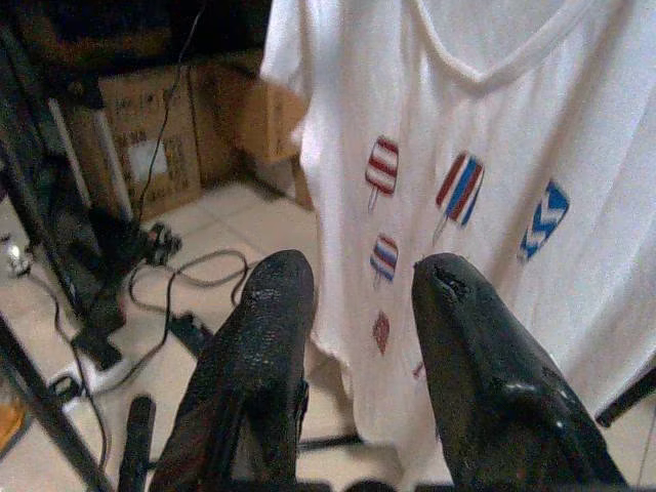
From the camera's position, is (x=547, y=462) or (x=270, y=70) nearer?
(x=547, y=462)

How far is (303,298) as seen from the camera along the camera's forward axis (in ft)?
0.247

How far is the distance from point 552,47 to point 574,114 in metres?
0.041

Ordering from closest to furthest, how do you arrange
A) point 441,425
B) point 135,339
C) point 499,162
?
1. point 441,425
2. point 499,162
3. point 135,339

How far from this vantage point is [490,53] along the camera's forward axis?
0.905ft

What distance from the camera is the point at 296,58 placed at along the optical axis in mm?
411

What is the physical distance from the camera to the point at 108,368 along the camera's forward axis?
79.9 centimetres

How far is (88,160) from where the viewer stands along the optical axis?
0.990 meters

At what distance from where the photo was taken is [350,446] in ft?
2.601

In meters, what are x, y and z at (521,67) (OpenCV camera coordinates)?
(0.117, -0.112, 0.263)

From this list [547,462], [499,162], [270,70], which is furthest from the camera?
[270,70]

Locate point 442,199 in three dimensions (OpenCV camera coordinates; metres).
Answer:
(0.088, -0.037, 0.344)

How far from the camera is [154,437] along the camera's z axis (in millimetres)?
759

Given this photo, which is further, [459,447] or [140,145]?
[140,145]

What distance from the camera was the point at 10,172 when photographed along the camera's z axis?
64.0 centimetres

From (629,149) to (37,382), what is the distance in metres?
0.521

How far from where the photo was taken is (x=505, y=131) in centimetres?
28.3

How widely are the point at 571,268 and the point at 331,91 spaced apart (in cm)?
25.9

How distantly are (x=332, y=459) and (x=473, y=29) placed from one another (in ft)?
2.422

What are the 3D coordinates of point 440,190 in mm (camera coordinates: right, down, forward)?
(86, -44, 343)

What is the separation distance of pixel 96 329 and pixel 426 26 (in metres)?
0.862

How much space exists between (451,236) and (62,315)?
0.939 meters

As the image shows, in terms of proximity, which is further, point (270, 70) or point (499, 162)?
point (270, 70)
